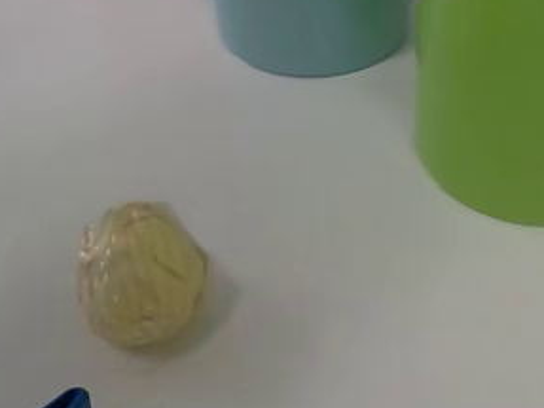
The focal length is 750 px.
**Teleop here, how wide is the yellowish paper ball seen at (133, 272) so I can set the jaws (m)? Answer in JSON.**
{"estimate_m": 0.06}

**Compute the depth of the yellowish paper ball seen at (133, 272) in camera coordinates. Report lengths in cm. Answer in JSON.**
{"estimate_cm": 34}

